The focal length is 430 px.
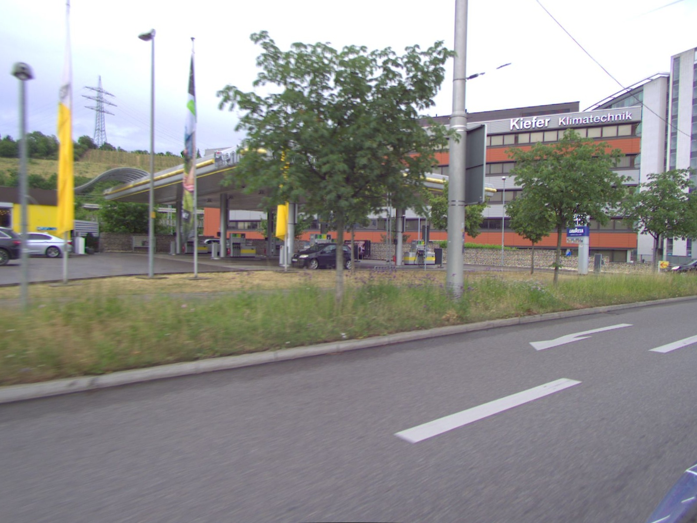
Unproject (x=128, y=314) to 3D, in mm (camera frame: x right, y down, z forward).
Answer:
(-3328, 769, 6584)

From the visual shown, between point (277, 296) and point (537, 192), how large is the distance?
33.3 feet

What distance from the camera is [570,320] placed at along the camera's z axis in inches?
428

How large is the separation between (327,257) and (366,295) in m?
15.3

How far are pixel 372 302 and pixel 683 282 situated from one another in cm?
2110

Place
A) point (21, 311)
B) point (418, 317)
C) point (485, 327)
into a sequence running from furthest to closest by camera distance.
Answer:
point (485, 327) > point (418, 317) > point (21, 311)

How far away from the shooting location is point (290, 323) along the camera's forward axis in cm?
764

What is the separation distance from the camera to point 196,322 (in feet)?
21.9

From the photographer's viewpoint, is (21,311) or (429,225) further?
(429,225)

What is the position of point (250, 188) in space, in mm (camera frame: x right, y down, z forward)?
(-1919, -1378, 8461)

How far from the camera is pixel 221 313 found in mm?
8411

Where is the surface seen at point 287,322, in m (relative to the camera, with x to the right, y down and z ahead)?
(-1.08, 1.03, 7.65)

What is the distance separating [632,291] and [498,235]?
47959 millimetres

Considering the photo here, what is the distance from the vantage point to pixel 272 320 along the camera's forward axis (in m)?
7.84

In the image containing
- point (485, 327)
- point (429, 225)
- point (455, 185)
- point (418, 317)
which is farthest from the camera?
point (429, 225)

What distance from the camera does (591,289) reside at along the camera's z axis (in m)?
15.3

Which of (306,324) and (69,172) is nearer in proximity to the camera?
(306,324)

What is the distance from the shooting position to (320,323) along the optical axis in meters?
8.02

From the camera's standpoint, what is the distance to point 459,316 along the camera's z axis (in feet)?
31.9

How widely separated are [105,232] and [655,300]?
42.0 meters

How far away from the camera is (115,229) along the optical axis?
134 ft

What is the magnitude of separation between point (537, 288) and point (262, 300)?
26.3 feet

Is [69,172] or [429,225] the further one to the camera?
[429,225]
